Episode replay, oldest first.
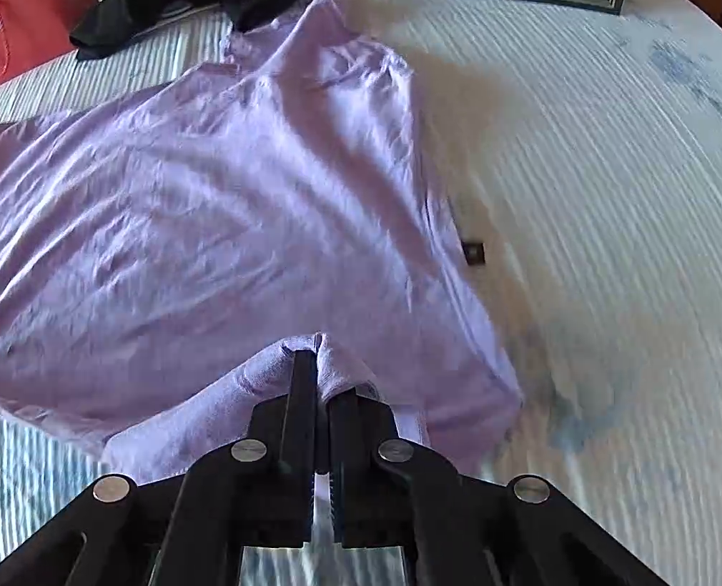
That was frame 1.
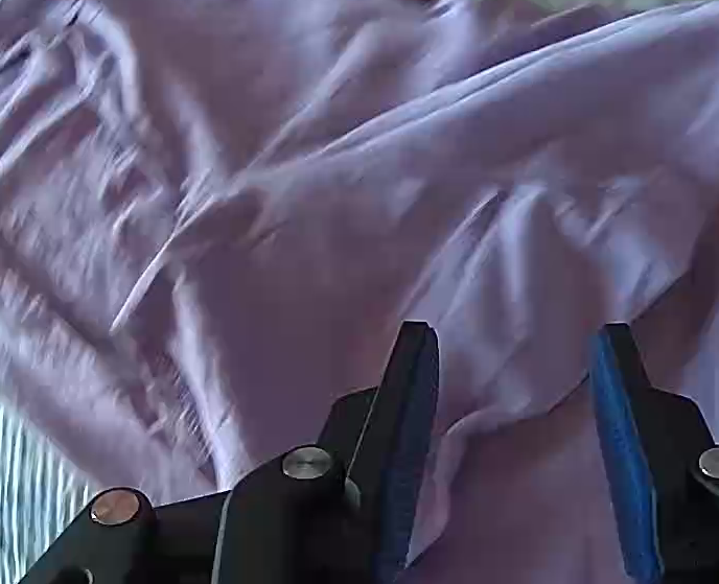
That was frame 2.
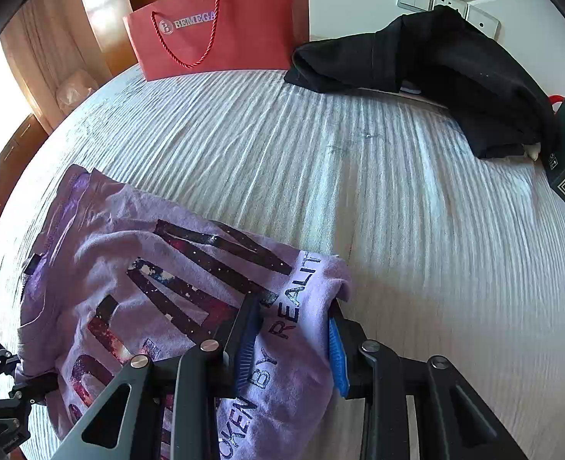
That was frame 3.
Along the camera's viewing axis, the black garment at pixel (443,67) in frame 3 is 6.4 inches out.
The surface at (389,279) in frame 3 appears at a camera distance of 5.0 inches.
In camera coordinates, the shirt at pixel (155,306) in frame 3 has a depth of 4.3 inches.
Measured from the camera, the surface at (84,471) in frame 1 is 9.1 inches away.
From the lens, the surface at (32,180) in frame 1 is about 13.1 inches away.
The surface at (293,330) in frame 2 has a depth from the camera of 7.9 inches.
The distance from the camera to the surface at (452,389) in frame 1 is 9.4 inches.
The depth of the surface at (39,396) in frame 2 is 10.6 inches.
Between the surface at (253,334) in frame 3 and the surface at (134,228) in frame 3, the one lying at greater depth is the surface at (134,228) in frame 3.
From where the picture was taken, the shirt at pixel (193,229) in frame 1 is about 11.4 inches away.
